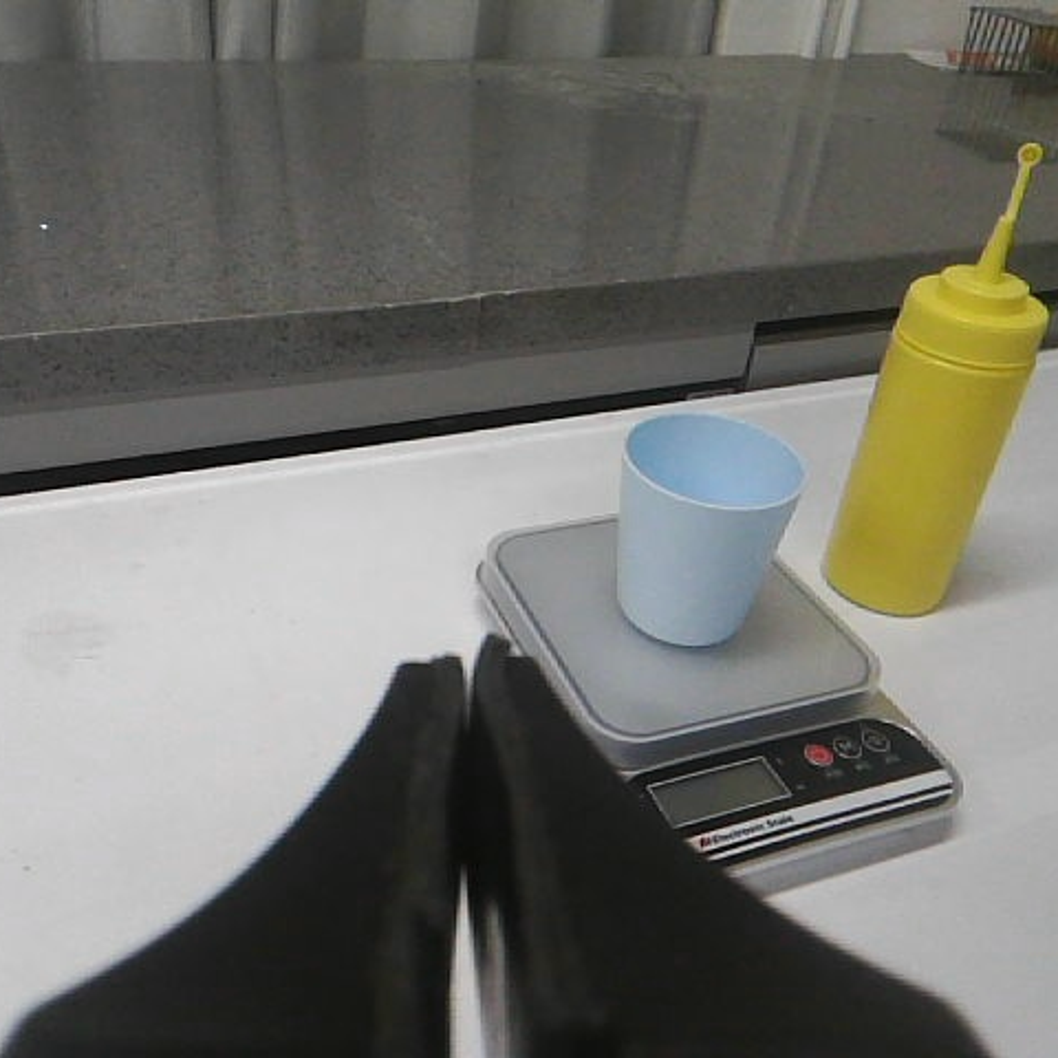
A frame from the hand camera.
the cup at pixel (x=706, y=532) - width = 6.8 cm.
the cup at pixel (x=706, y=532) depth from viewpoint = 42.9 cm.
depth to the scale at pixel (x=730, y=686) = 45.8 cm.
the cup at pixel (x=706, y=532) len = 10.2 cm.
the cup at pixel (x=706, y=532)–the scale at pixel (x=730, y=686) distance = 7.4 cm.
